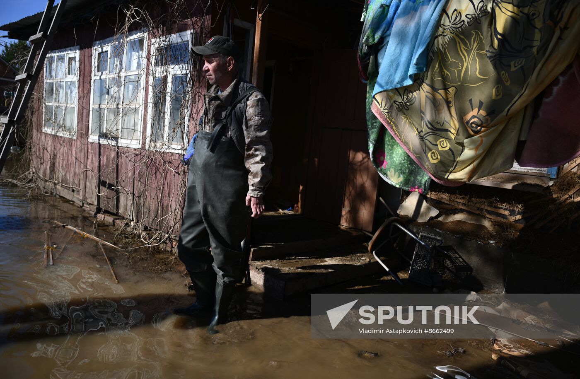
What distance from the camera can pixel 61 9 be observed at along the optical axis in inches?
129

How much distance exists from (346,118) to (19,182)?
715cm

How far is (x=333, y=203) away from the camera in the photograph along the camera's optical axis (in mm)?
6117

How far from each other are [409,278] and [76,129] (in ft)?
21.9

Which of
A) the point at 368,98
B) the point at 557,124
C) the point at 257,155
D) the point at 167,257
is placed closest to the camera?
the point at 557,124

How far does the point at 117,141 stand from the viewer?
6.40 metres

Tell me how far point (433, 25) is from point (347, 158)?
3938 mm

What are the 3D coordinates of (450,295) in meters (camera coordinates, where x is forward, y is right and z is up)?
(4.64, 1.85, -1.22)

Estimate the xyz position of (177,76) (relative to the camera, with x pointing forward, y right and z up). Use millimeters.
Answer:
(5227, -1466, 1474)

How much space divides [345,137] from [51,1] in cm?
392

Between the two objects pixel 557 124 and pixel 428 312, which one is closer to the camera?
pixel 557 124

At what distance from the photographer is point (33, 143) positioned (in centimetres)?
965

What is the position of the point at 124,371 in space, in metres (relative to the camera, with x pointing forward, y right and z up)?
(2.57, -1.07, -1.17)

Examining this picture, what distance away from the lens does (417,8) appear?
7.01 feet

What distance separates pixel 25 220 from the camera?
601cm

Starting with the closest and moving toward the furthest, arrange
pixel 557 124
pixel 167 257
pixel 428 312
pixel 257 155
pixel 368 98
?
pixel 557 124 → pixel 368 98 → pixel 257 155 → pixel 428 312 → pixel 167 257

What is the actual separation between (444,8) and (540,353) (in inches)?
119

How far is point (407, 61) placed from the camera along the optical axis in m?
2.12

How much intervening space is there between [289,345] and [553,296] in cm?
307

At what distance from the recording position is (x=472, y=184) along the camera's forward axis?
5062 mm

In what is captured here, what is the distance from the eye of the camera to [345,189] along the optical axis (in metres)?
6.00

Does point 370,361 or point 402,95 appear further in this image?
point 370,361

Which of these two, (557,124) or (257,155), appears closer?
(557,124)
